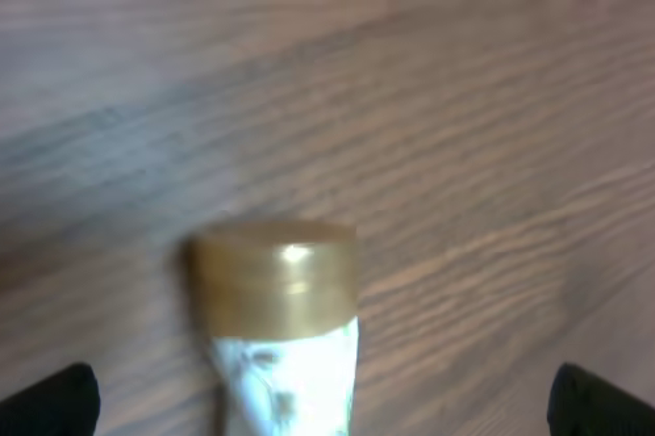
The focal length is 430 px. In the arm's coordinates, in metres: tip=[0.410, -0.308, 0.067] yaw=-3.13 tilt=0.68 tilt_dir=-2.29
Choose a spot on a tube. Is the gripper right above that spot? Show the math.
Tube: pixel (287, 393)
Spot straight below the gripper: (262, 357)
Gap right in the picture: about 0.007 m
Gap up in the picture: about -0.010 m
Picture right, in the arm's axes = (cos(yaw), sin(yaw)) = (cos(-3.13), sin(-3.13)) = (-1.000, -0.012)
Picture up, in the arm's axes = (-sin(yaw), cos(yaw)) = (0.012, -1.000)
Move = gap right * picture right + gap up * picture up = 0.007 * (-1.000, -0.012) + (-0.010) * (0.012, -1.000) = (-0.007, 0.010) m
Target = tip + move = (0.410, -0.308) + (-0.007, 0.010) = (0.403, -0.298) m
Length of the move = sqrt((-0.007)^2 + 0.010^2) = 0.012 m
Lined up (within 0.02 m)? 0.012 < 0.02, so yes
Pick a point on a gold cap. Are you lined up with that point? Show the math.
Gold cap: pixel (275, 275)
Spot straight below the gripper: (262, 357)
Gap right in the picture: about 0.002 m
Gap up in the picture: about 0.024 m
Picture right, in the arm's axes = (cos(yaw), sin(yaw)) = (cos(-3.13), sin(-3.13)) = (-1.000, -0.012)
Picture up, in the arm's axes = (-sin(yaw), cos(yaw)) = (0.012, -1.000)
Move = gap right * picture right + gap up * picture up = 0.002 * (-1.000, -0.012) + 0.024 * (0.012, -1.000) = (-0.002, -0.024) m
Target = tip + move = (0.410, -0.308) + (-0.002, -0.024) = (0.408, -0.332) m
Length of the move = sqrt((-0.002)^2 + (-0.024)^2) = 0.024 m
Lined up (within 0.02 m)? 0.024 >= 0.02, so no
